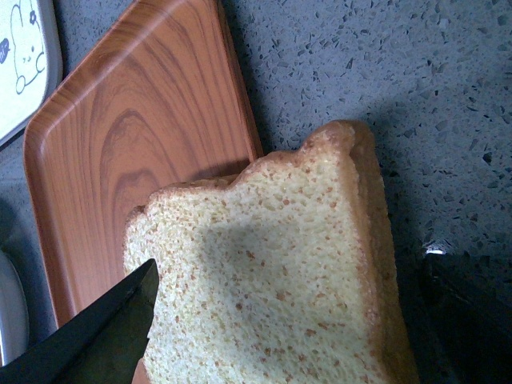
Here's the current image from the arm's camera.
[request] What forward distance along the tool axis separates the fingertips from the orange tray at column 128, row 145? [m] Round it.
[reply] 0.10
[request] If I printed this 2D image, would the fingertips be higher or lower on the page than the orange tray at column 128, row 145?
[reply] lower
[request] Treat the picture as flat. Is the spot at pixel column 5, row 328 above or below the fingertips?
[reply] below
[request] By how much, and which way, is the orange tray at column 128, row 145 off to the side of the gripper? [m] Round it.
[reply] left: 0.08
